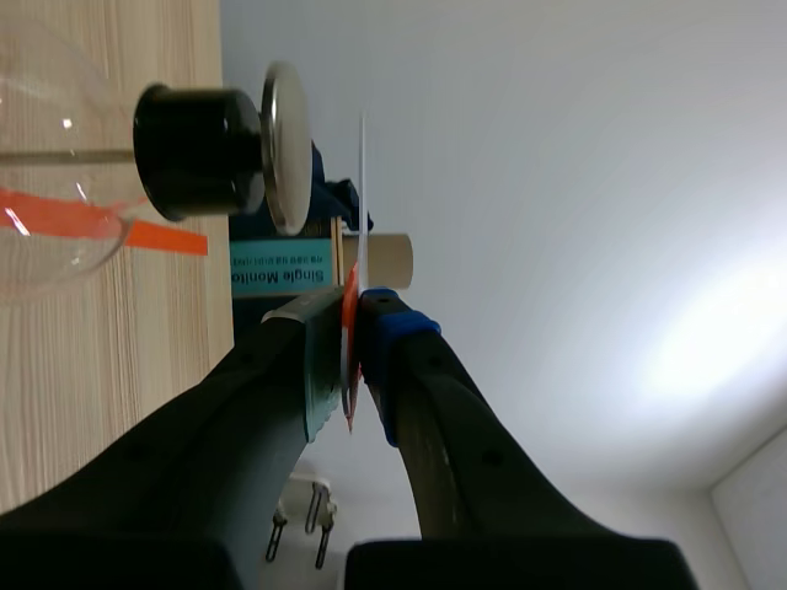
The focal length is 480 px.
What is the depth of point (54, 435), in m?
0.25
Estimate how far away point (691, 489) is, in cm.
249.8
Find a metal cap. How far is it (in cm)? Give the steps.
Position in the image: (285, 134)
Endpoints: (281, 63), (291, 233)
Size in pixels = √((291 - 281)² + (233 - 63)²) = 170 px
Actual size ≈ 4.8 cm
Depth = focal length × actual size / size in pixels = 480 × 4.8 / 170 = 13.6 cm
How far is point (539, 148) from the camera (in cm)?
108.6
